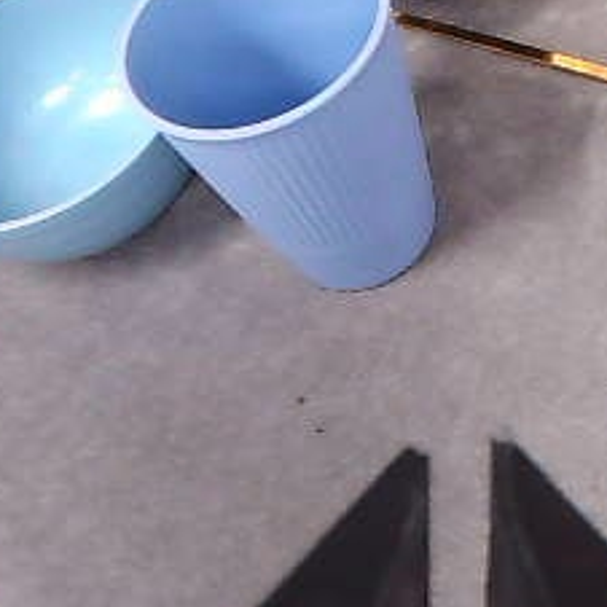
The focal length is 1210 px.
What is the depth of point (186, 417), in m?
0.40
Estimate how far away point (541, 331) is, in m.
0.39
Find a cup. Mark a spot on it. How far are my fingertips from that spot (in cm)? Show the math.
Where the fingertips would meet: at (463, 488), depth: about 12.3 cm
Cup: at (261, 55), depth: about 38.8 cm
Forward = object depth - fingertip depth = 38.8 - 12.3 = 26.5 cm
Right of the fingertips: about -6.3 cm
Down from the fingertips: about -7.6 cm
Total distance = sqrt(forward^2 + right^2 + down^2) = sqrt(26.5^2 + (-6.3)^2 + (-7.6)^2) = 28.3 cm
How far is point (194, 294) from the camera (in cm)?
43.3
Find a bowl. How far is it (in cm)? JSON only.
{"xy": [17, 149], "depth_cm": 47.4}
